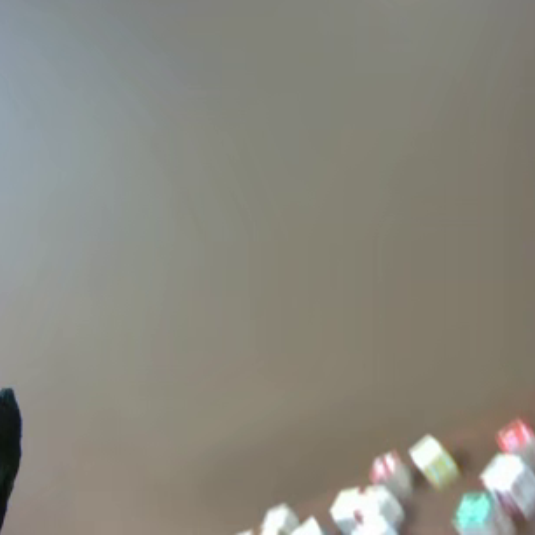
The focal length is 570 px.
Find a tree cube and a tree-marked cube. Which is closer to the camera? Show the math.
Tree cube: at (390, 472), depth ≈ 57.9 cm
Tree-marked cube: at (518, 441), depth ≈ 48.2 cm
Comparison: 48.2 < 57.9
Answer: tree-marked cube
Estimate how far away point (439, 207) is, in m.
0.591
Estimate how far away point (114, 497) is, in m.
0.779
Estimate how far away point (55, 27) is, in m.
0.656
